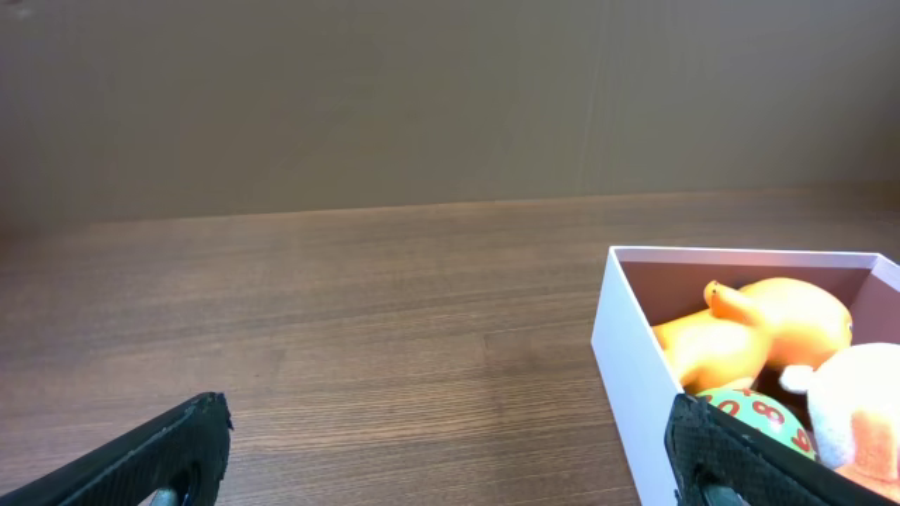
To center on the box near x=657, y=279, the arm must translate right.
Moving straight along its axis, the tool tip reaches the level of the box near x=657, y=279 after 8.9 inches.
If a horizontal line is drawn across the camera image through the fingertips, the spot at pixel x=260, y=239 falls above it.
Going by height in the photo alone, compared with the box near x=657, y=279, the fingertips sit lower.
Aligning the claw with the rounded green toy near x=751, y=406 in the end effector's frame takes 6.2 inches to the right and 4.0 inches down.
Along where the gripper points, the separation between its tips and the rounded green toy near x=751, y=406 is 4.2 inches.
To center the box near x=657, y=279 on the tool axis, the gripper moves 6.1 inches to the right and 3.7 inches down.
